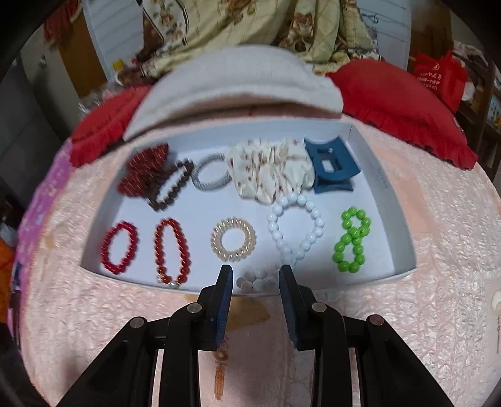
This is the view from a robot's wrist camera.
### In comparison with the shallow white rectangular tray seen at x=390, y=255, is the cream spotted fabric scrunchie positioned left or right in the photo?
Left

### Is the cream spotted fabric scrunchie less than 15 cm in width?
Yes

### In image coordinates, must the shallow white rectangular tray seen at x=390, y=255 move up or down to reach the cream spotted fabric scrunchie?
Up

